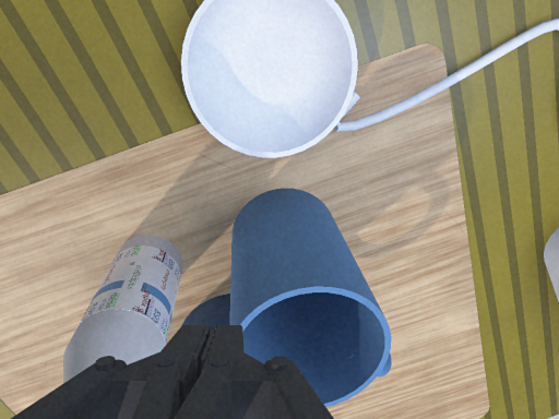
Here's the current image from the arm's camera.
- Distance of the surface at <324, 271> relative to the mug seen at <311, 325>?
Options: 8.2 centimeters | 35.4 centimeters | 4.0 centimeters | 17.1 centimeters
- 8.2 centimeters
- How much distance separates the camera from the surface at <183, 10>?
Options: 11.9 centimeters | 68.7 centimeters | 21.4 centimeters | 38.3 centimeters
- 21.4 centimeters
- What's the z-distance of the bottle seen at <129, 307> from the camera?
Options: 11.3 centimeters | 19.9 centimeters
- 19.9 centimeters
- Seen from the camera, which is farther off, the surface at <27, 337> or the bowl seen at <269, 72>?
Options: the bowl seen at <269, 72> | the surface at <27, 337>
- the surface at <27, 337>
- depth from camera for the mug seen at <311, 325>
Options: 6.7 centimeters | 15.8 centimeters | 10.3 centimeters | 24.1 centimeters
- 24.1 centimeters
- What is the distance between the bottle seen at <129, 307> and the bowl seen at <269, 72>, measured point to point?
Options: 21.9 centimeters | 15.3 centimeters | 10.6 centimeters | 31.4 centimeters
- 15.3 centimeters
- What's the camera's distance to the surface at <431, 52>?
Options: 40.6 centimeters | 23.6 centimeters
- 23.6 centimeters
